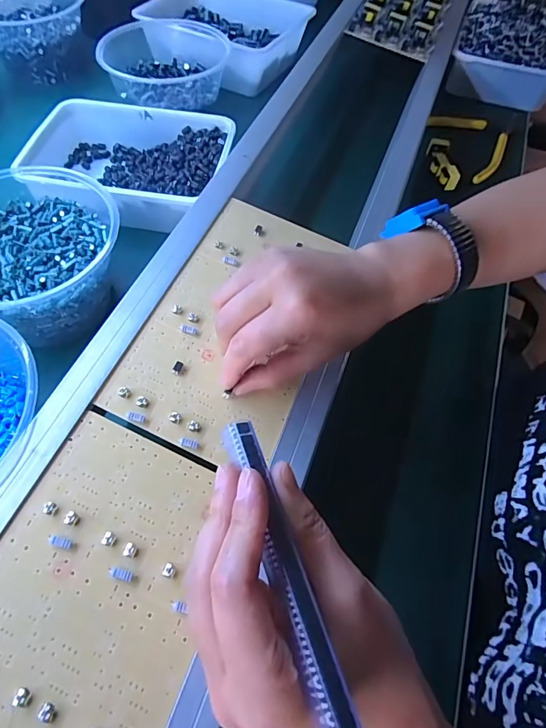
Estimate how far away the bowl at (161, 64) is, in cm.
52.9
